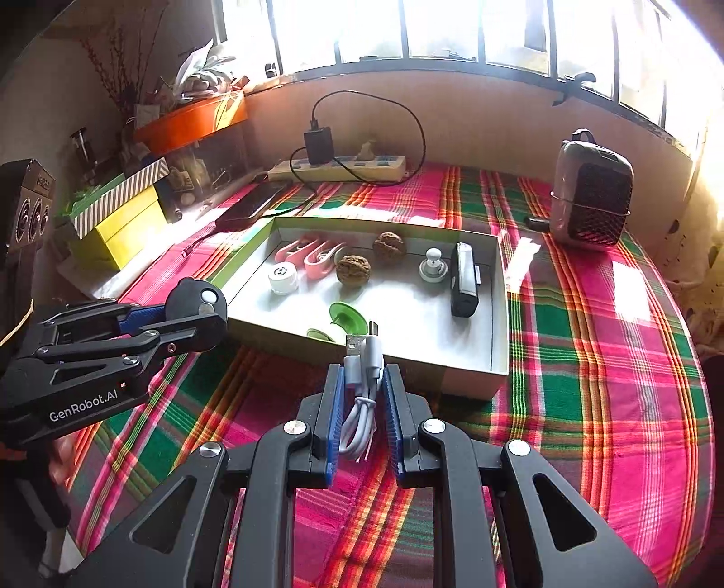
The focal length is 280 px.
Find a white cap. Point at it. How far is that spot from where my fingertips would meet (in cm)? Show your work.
Where the fingertips would meet: at (362, 380), depth ~ 12.9 cm
White cap: at (283, 276), depth ~ 24.2 cm
Ahead = object depth - fingertip depth = 24.2 - 12.9 = 11.3 cm
Right of the fingertips ~ -7.0 cm
Down from the fingertips ~ -6.1 cm
Total distance = sqrt(ahead**2 + right**2 + down**2) = sqrt(11.3**2 + (-7.0)**2 + (-6.1)**2) = 14.6 cm
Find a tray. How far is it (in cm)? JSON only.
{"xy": [448, 354], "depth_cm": 19.2}
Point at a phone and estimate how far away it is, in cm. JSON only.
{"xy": [245, 213], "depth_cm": 37.1}
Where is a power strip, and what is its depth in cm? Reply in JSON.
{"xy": [385, 168], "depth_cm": 41.1}
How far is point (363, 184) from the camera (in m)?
0.422
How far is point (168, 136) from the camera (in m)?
0.379
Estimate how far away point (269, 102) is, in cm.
48.6
